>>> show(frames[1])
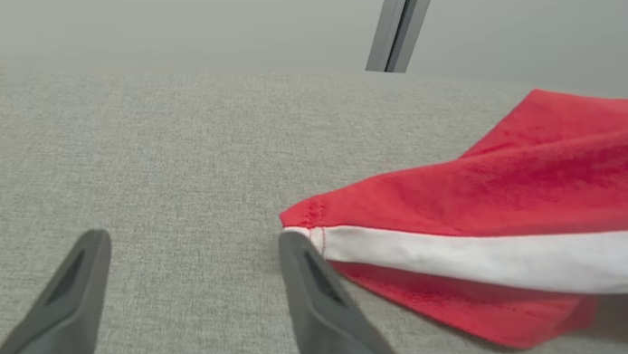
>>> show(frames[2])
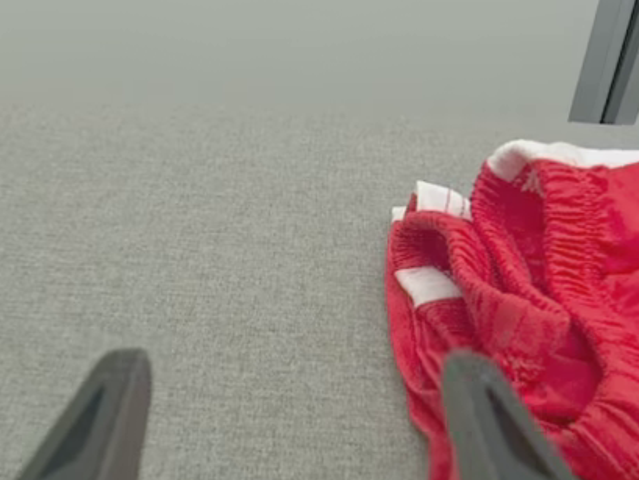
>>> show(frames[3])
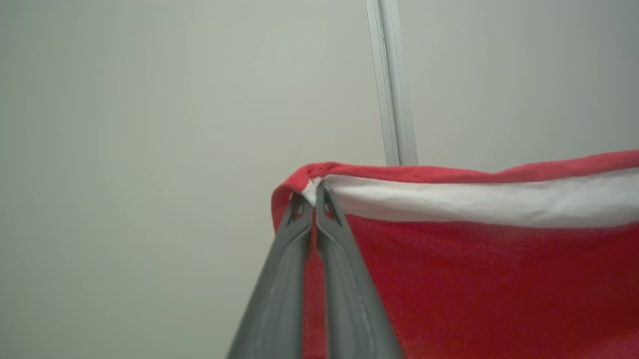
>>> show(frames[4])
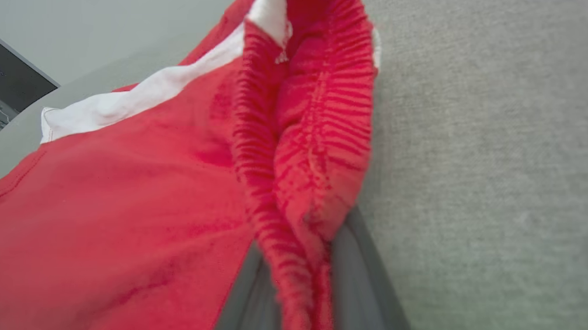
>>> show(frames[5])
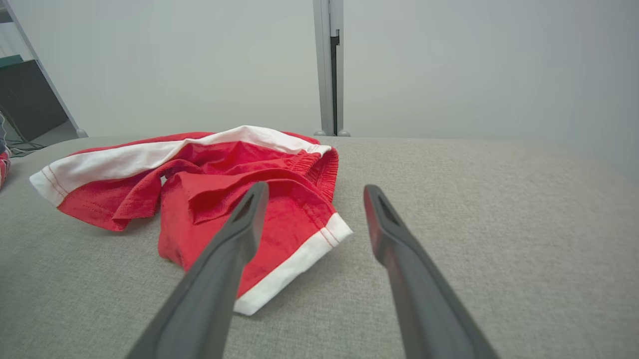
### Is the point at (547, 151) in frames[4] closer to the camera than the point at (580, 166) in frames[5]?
yep

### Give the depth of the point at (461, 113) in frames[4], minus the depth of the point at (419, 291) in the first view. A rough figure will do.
-8 centimetres

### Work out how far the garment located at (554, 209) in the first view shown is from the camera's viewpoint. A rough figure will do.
18 centimetres

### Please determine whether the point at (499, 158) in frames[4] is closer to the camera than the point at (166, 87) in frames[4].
yep

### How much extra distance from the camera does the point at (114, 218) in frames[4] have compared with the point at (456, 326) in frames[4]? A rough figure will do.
7 centimetres

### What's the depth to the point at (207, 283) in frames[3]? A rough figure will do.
47 centimetres

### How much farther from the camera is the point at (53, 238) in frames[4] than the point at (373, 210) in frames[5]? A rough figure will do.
5 centimetres

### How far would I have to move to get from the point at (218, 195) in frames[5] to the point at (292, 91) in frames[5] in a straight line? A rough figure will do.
54 centimetres

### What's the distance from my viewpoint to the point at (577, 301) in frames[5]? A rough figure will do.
16 centimetres

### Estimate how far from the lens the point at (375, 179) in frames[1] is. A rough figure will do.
19 centimetres

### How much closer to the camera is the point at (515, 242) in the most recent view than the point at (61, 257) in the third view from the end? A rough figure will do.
24 centimetres

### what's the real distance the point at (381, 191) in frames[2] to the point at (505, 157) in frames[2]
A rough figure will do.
9 centimetres

